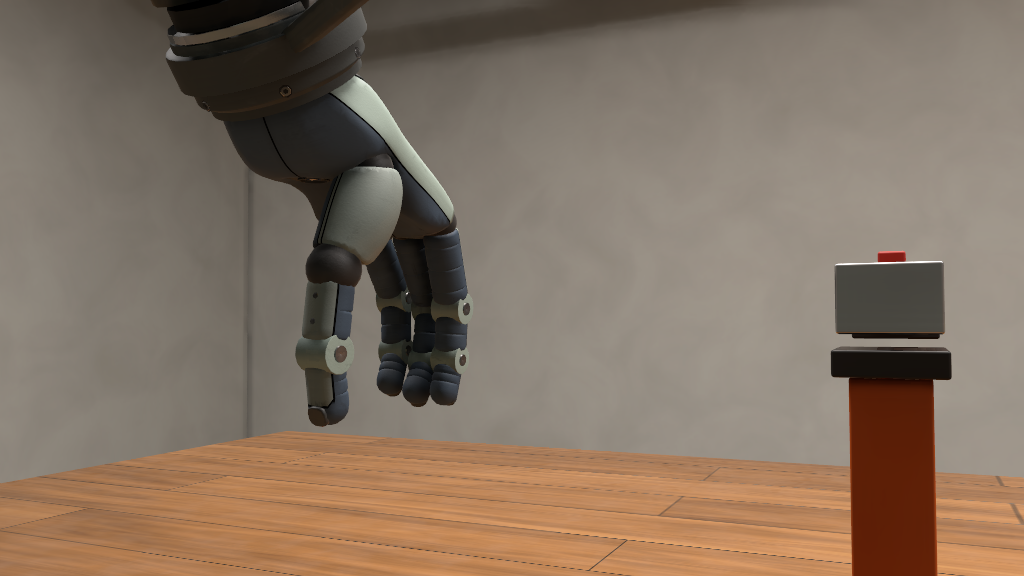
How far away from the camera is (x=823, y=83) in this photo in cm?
350.3

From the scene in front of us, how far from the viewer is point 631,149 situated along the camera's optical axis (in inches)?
150.86

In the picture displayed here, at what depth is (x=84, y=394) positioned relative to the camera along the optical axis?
377.2cm

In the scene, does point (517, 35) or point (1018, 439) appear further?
point (517, 35)

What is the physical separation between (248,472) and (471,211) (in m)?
2.735

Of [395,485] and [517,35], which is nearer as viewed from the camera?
[395,485]

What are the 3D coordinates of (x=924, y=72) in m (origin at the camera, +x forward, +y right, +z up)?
(3.349, 1.593, 0.832)

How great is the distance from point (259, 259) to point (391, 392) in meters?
4.517

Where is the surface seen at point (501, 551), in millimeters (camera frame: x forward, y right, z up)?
(1001, -12, -304)

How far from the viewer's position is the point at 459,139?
419.5cm

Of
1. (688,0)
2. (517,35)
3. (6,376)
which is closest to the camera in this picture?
(6,376)

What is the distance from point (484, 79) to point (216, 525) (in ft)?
10.815

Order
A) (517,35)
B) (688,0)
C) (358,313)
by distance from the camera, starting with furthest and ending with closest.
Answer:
(358,313)
(517,35)
(688,0)

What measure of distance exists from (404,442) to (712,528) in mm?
920

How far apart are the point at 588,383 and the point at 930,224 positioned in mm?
1535

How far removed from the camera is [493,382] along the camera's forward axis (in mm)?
4080

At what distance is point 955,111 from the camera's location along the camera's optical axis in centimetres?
330.0

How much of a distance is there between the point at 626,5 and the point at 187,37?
3833 mm

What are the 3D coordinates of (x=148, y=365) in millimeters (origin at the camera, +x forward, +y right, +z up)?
(4091, -1715, -366)

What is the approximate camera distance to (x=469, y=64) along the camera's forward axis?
4.185m

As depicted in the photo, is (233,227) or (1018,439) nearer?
(1018,439)

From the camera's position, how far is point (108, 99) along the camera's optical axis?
3.914 m

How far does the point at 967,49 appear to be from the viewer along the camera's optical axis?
3.289 meters
